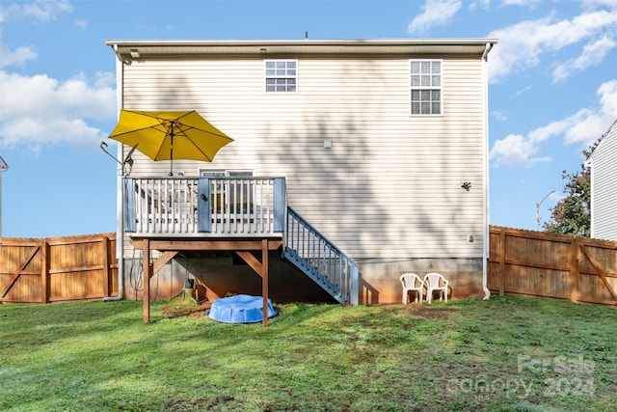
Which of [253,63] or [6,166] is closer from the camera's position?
[253,63]

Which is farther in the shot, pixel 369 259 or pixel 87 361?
pixel 369 259

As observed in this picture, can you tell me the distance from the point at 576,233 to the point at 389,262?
21.1 meters

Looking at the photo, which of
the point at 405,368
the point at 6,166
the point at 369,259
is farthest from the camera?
the point at 6,166

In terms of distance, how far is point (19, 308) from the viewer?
42.0ft

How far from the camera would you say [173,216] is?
990 centimetres

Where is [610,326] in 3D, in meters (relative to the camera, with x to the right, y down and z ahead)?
(6.51, 2.60, 10.67)

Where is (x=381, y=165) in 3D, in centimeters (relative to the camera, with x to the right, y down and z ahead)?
(185, -103, 1260)

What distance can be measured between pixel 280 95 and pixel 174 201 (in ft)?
13.9

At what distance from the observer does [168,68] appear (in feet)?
41.3

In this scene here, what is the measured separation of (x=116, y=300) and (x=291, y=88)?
705cm

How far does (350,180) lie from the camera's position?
41.2 ft

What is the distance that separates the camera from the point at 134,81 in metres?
12.6

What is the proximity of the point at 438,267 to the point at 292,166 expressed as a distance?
14.7ft

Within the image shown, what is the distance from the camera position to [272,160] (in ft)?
41.0

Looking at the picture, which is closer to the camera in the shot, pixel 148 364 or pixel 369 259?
pixel 148 364

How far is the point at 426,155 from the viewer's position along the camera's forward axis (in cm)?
1263

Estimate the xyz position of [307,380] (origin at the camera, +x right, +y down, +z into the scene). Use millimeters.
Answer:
(-19, 2353, 6676)

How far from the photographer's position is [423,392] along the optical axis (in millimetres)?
6375

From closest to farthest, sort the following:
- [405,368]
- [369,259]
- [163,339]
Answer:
1. [405,368]
2. [163,339]
3. [369,259]

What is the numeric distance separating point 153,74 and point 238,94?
2.23m

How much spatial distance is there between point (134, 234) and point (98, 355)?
259 cm

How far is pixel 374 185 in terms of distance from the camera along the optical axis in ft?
41.2
